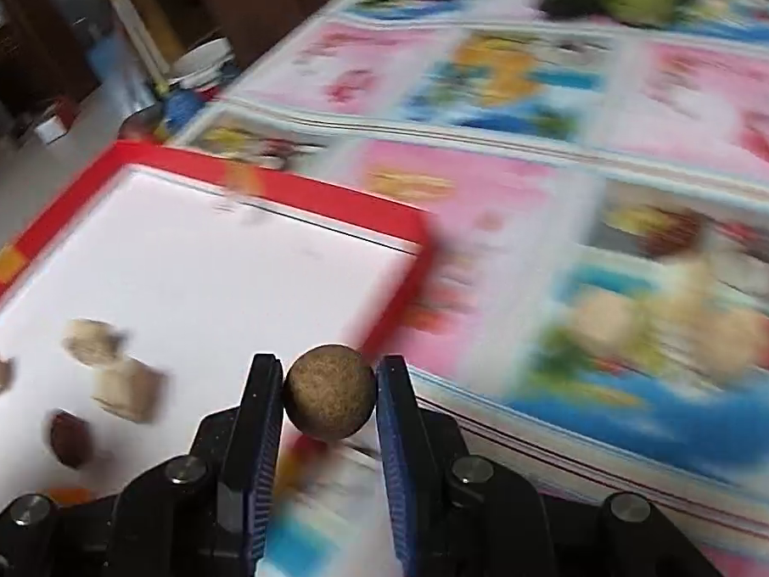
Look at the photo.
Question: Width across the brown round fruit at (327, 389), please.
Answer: 22 millimeters

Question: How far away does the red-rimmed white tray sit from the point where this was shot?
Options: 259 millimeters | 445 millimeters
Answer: 259 millimeters

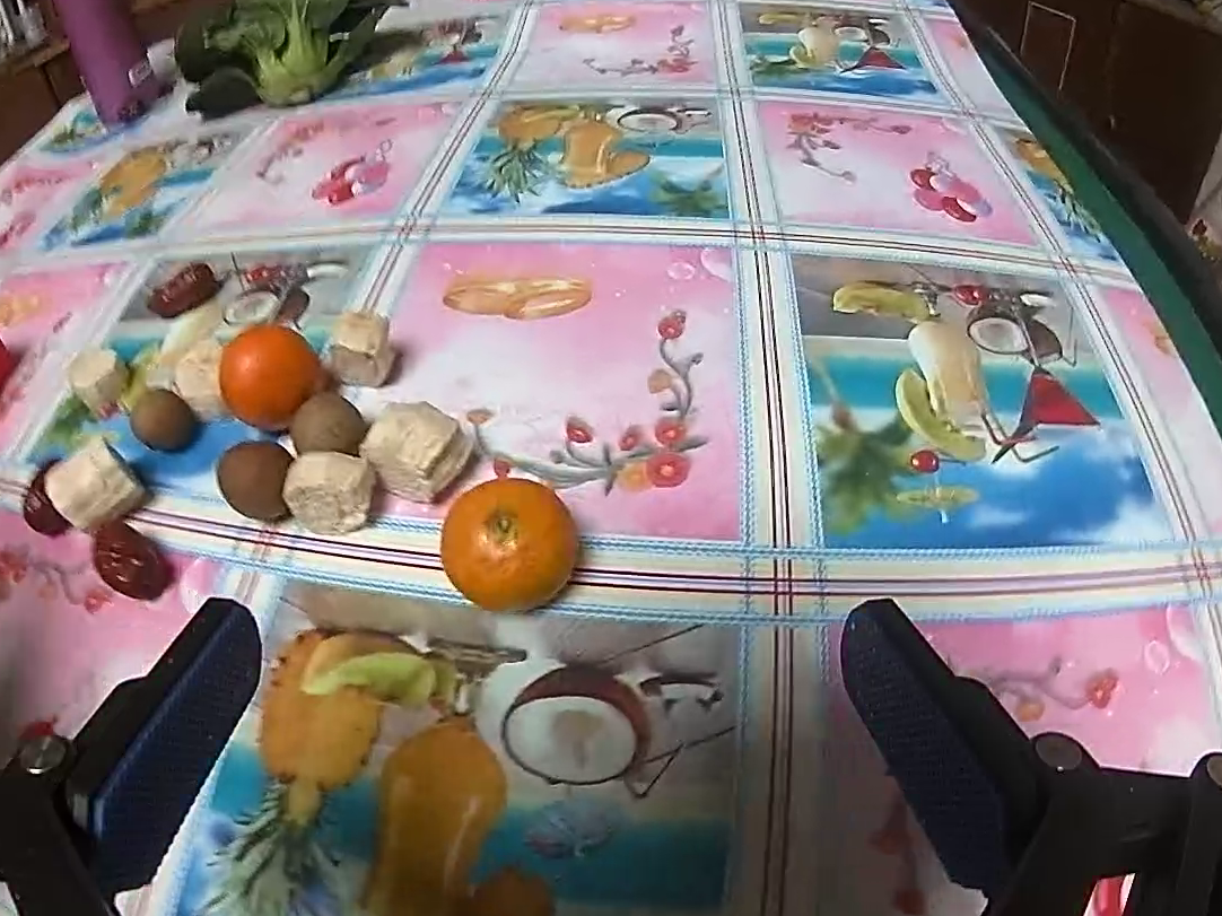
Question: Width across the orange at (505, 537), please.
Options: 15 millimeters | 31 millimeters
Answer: 31 millimeters

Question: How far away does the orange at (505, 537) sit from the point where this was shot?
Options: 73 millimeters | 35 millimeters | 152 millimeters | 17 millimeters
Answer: 152 millimeters

